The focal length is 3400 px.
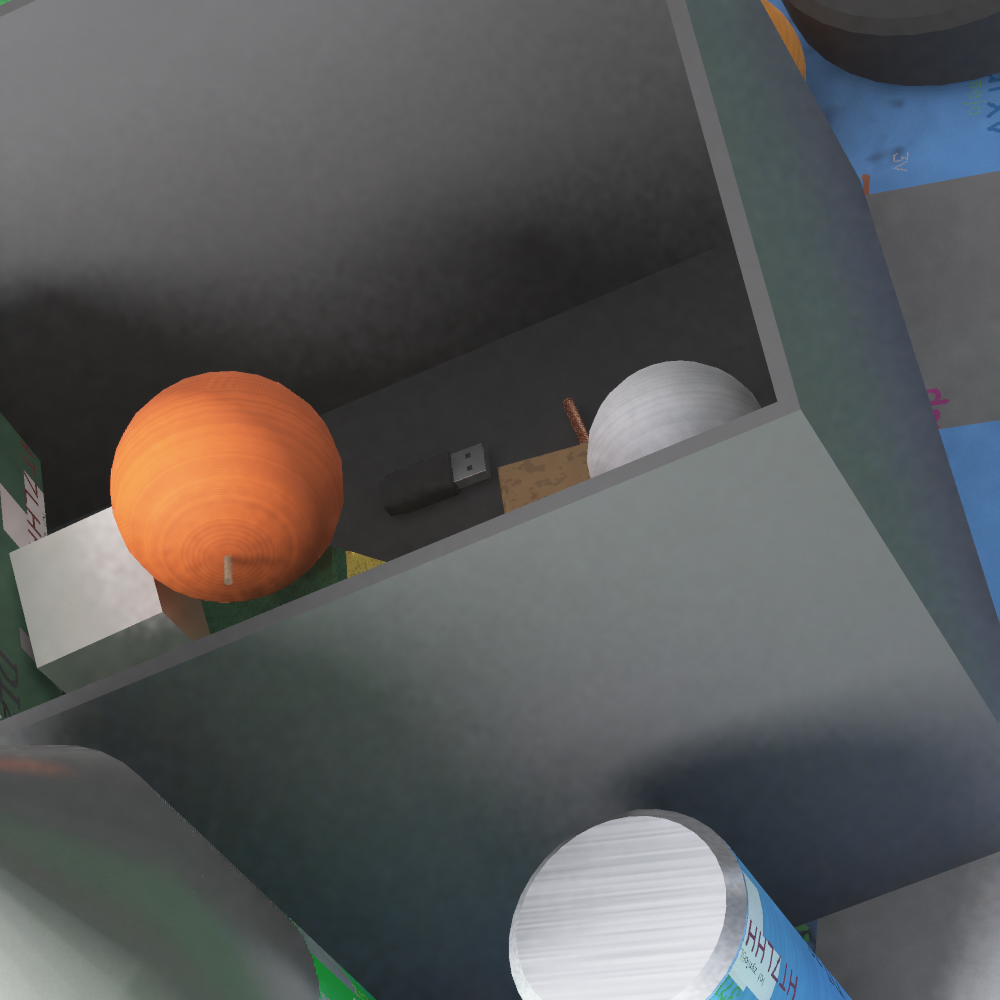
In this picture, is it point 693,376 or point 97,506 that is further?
point 97,506

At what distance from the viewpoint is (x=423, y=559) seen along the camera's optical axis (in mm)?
830

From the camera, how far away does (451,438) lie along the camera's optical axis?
1142mm

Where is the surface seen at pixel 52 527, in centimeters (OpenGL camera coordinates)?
(-15.7, -1.0, -119.7)

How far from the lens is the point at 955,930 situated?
967 mm

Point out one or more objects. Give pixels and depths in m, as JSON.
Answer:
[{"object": "block", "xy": [97, 605], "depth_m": 1.024}]

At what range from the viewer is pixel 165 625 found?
1022 mm

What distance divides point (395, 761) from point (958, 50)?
0.360 metres

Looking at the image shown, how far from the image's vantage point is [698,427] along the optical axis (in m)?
1.004

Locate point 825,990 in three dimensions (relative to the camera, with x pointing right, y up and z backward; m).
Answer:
(0.087, -0.131, -0.907)

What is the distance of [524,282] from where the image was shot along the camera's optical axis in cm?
113.7

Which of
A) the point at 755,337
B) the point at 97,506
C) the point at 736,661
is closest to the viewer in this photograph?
the point at 736,661

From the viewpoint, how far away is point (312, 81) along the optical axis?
3.447 feet

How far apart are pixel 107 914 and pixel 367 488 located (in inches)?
15.04

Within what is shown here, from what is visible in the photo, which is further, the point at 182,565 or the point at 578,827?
the point at 182,565

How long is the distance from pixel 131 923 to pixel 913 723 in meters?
0.241

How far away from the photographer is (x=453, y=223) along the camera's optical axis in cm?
111.0

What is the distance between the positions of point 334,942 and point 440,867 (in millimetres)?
44
